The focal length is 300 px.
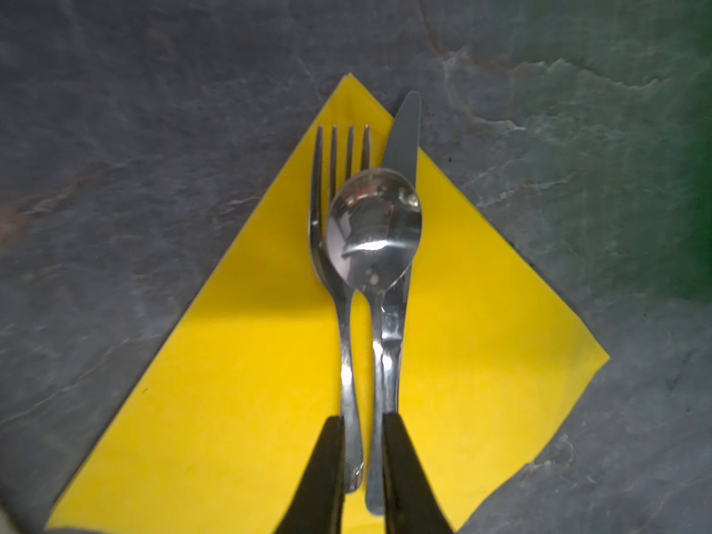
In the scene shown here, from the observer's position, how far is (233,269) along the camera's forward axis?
112 mm

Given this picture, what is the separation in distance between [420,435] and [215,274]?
0.412ft

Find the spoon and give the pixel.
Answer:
[373, 226]

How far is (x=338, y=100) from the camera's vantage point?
101mm

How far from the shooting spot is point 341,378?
0.136m

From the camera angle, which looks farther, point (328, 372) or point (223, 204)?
point (328, 372)

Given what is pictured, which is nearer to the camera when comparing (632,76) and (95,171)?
(95,171)

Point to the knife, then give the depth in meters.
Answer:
[403,134], 0.108 meters

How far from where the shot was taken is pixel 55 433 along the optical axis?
118 mm

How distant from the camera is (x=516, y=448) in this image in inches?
7.02

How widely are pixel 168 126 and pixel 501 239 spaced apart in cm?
13.2

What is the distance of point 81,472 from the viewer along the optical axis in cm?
12.3

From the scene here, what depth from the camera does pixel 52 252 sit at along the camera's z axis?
0.098 metres

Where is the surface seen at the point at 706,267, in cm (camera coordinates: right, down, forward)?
(19.7, 0.0, 16.8)

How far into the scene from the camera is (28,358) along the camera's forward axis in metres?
0.107

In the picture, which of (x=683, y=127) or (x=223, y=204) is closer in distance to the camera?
(x=223, y=204)

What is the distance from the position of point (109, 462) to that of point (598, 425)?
0.264 m

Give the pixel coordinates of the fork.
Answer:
(346, 352)

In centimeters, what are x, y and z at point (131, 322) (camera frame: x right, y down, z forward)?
(-8.2, 1.9, 11.0)

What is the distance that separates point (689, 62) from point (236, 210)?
7.69 inches
